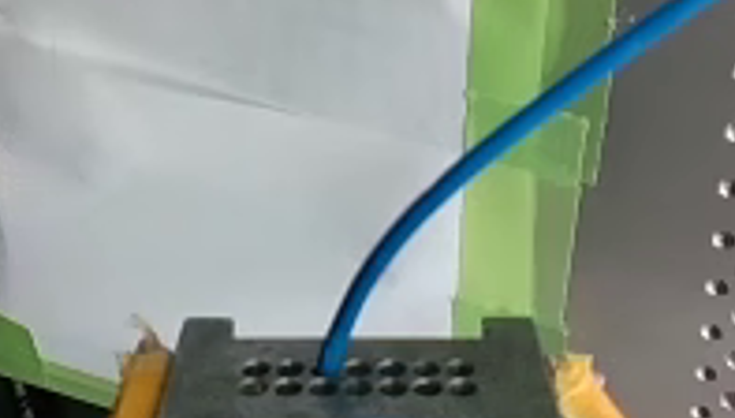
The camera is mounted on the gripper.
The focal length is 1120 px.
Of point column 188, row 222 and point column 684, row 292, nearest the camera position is point column 684, row 292.
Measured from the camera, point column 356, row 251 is 42 cm away.
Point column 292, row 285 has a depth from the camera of 45 cm.
